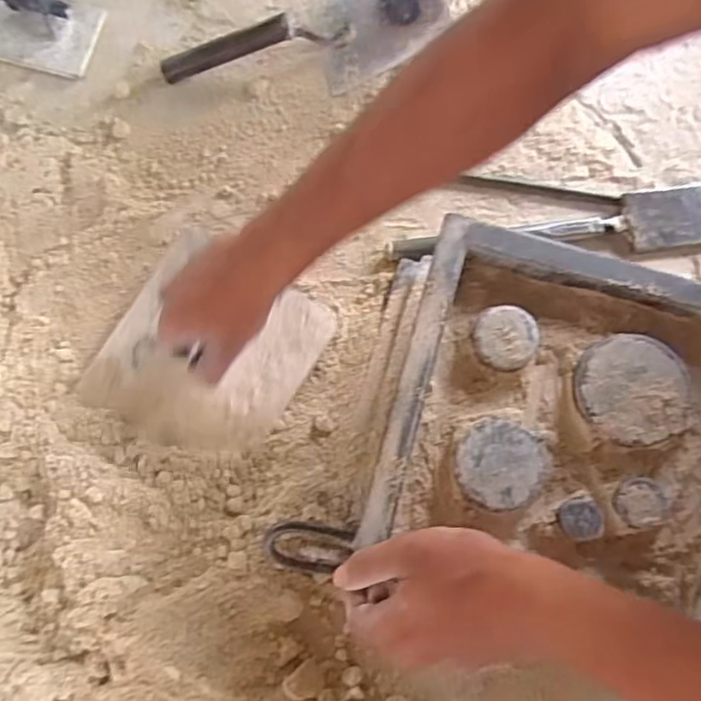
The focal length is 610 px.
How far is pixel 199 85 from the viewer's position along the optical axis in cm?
61.1

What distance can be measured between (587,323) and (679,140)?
0.947ft

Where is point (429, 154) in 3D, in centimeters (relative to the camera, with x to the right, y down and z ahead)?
(4.6, -11.4, 35.7)

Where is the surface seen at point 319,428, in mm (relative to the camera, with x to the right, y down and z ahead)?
(-26, 65, 513)

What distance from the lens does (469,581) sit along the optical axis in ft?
1.161

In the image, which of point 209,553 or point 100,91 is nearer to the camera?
point 209,553

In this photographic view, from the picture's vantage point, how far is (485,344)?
1.398 ft

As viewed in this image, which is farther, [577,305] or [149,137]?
[149,137]

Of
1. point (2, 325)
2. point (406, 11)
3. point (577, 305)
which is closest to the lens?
point (577, 305)

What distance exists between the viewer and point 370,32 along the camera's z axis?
0.597m

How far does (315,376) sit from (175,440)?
13.0 cm

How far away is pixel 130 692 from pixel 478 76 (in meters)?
0.469

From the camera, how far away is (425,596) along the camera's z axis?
0.360 meters

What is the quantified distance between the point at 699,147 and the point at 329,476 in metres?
0.476

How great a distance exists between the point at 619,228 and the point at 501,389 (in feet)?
0.778

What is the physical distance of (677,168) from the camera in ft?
1.971

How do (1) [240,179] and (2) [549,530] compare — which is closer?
(2) [549,530]

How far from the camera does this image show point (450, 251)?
16.94 inches

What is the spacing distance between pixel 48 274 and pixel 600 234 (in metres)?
0.503

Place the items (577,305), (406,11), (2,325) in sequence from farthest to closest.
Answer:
1. (406,11)
2. (2,325)
3. (577,305)

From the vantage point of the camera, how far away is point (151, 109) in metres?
0.600

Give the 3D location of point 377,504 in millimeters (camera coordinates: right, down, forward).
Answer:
(17, 99, 401)

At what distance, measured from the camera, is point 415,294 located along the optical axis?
1.741 ft
